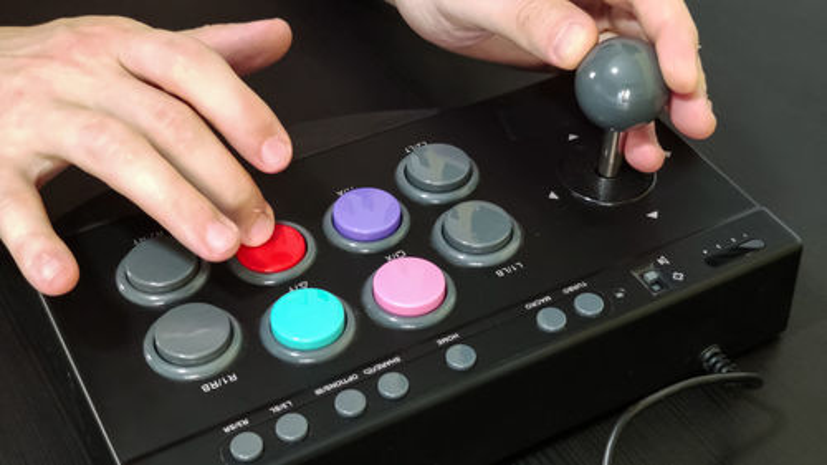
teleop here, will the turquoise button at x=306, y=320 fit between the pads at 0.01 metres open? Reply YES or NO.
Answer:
NO
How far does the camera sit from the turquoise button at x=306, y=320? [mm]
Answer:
521
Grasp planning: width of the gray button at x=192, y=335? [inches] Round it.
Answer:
1
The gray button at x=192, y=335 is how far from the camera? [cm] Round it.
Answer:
52
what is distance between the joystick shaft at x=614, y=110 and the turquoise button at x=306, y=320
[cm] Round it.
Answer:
13
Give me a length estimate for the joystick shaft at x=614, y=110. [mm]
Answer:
58
